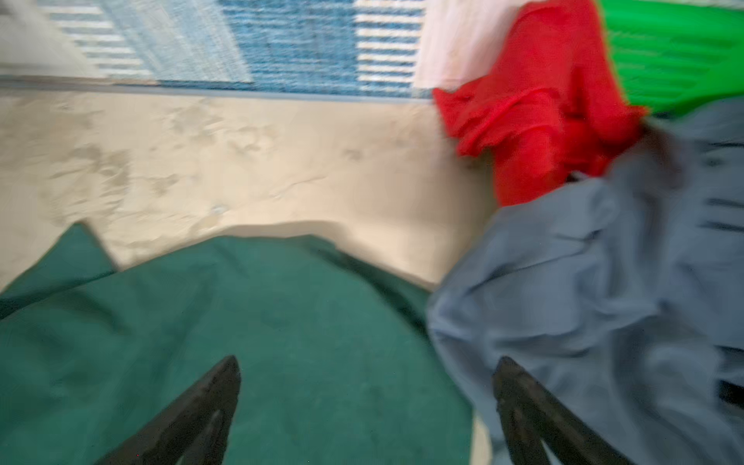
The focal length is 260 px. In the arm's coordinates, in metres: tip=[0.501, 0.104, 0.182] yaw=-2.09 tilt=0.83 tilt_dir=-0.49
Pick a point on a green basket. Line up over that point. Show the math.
Green basket: at (675, 45)
Where the gripper would land: (370, 352)
Gap right in the image ≈ 0.296 m
Gap up in the image ≈ 0.252 m
Image right, in the arm's axes = (cos(yaw), sin(yaw)) = (cos(-2.09), sin(-2.09)) = (-0.496, -0.868)
Image up, in the arm's axes = (-sin(yaw), cos(yaw)) = (0.868, -0.496)
Move = gap right · image right + gap up · image up = 0.296 · (-0.496, -0.868) + 0.252 · (0.868, -0.496) = (0.072, -0.382) m
New position = tip + move = (0.501, 0.104) + (0.072, -0.382) = (0.573, -0.278) m
Length of the move = √(0.072² + (-0.382)²) = 0.389 m
Lined up already (within 0.02 m)? 0.389 ≥ 0.02, so no
